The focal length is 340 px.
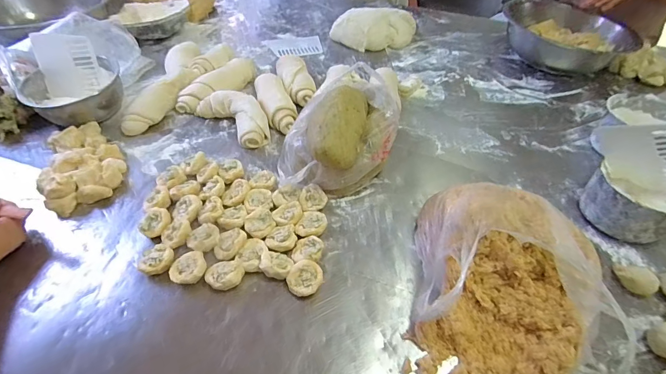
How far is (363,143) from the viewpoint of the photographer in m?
0.604

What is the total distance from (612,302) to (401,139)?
452mm

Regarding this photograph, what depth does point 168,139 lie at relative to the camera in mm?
718

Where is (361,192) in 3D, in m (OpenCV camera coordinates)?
(0.054, 0.011, 0.650)

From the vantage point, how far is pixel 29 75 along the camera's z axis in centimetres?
71.7

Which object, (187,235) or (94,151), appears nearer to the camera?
(187,235)

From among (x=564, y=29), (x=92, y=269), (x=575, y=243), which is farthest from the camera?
(x=564, y=29)

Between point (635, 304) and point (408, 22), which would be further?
point (408, 22)

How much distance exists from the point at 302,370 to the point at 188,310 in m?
0.181

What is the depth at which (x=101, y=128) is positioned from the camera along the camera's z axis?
736 millimetres

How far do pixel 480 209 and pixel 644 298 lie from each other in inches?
11.19

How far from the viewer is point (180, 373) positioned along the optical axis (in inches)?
16.88

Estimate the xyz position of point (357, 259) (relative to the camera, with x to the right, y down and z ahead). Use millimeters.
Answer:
(39, 117, 550)

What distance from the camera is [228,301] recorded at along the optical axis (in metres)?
0.494

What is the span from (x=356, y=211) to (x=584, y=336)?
35.7cm

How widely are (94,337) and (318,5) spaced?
1187 millimetres

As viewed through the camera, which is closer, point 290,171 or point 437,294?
point 437,294

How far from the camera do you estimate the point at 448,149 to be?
738 mm

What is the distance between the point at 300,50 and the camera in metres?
0.995

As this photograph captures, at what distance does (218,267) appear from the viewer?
1.653 feet

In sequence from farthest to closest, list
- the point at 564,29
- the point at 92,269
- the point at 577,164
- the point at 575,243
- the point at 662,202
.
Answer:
1. the point at 564,29
2. the point at 577,164
3. the point at 662,202
4. the point at 92,269
5. the point at 575,243

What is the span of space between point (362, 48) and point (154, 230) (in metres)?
0.773

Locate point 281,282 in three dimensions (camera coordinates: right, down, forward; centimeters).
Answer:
(-7.9, 14.4, 51.7)
